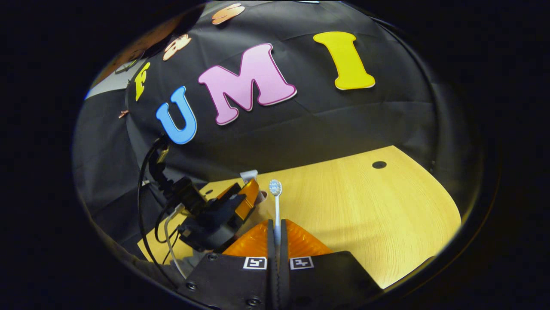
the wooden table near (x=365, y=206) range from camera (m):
0.257
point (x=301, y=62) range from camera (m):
0.365
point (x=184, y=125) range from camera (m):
0.587
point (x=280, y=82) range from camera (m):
0.421
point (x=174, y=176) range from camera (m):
0.819
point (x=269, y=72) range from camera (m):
0.407
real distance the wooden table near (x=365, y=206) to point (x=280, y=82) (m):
0.503
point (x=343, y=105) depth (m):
0.422
